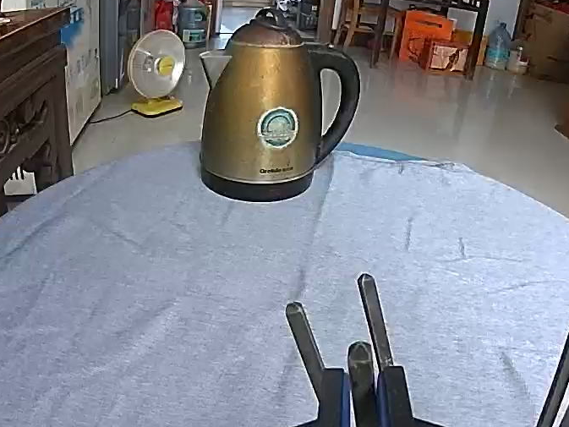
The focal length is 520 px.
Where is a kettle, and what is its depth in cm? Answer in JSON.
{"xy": [262, 144], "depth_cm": 62.1}
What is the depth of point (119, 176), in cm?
66.9
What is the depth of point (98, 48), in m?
2.301
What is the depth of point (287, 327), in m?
0.472
